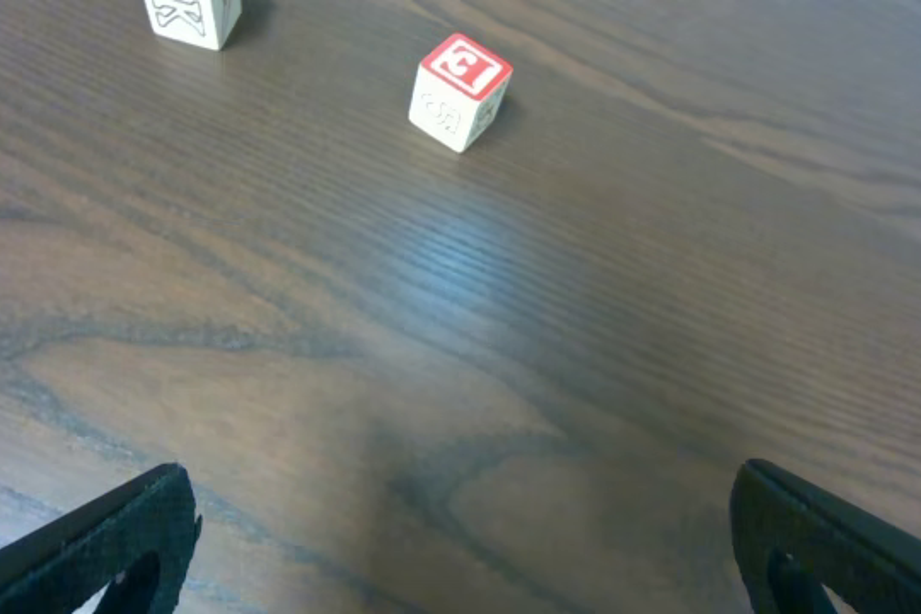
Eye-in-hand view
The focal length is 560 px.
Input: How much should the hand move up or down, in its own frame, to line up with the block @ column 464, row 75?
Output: up 6.3 cm
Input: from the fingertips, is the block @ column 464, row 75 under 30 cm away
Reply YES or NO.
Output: YES
